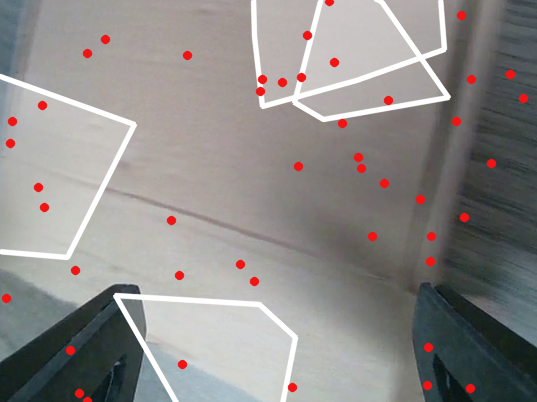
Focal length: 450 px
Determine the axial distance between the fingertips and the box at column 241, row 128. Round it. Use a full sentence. Depth-wise, along the approach, the box at column 241, row 128 lies in front of the fingers by 6 centimetres.
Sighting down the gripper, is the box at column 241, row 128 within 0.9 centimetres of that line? no
